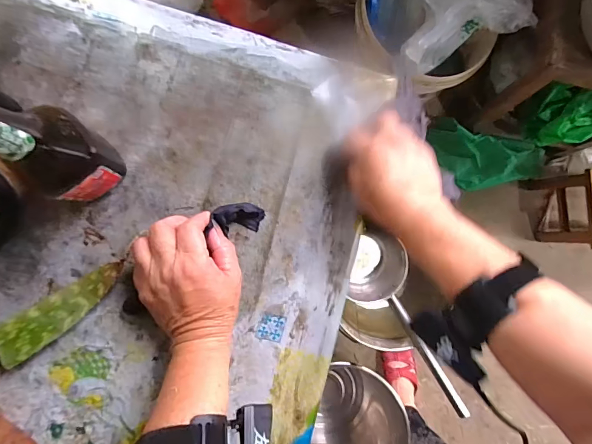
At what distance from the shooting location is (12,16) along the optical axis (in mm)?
422

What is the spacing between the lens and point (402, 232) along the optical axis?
1.081ft

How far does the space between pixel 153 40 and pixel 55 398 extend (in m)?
0.39

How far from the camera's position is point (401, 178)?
0.34 meters

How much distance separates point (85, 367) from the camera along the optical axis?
404 millimetres

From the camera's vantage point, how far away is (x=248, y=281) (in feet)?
1.34

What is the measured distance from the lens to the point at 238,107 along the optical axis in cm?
41.6

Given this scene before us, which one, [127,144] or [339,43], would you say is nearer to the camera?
[127,144]

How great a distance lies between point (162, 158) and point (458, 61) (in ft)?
2.42

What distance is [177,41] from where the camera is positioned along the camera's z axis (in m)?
0.43

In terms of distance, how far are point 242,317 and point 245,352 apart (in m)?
0.04

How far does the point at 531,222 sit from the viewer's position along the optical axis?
119.7 centimetres

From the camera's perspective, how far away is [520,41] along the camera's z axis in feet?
2.69

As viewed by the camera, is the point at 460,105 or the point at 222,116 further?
the point at 460,105

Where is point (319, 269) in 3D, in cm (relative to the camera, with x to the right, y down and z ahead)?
(2.8, 5.1, 41.1)

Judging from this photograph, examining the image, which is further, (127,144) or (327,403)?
(327,403)

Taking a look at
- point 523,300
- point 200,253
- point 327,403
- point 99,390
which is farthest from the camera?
point 327,403

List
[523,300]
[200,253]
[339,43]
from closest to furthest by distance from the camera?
[523,300]
[200,253]
[339,43]

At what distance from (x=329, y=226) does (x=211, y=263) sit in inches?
5.22

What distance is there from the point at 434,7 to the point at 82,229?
0.75 metres

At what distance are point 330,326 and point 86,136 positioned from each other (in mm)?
302

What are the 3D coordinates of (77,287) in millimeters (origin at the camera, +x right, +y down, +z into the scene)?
(-217, 64, 398)

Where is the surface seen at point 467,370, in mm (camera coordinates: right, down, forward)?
(138, 119, 290)
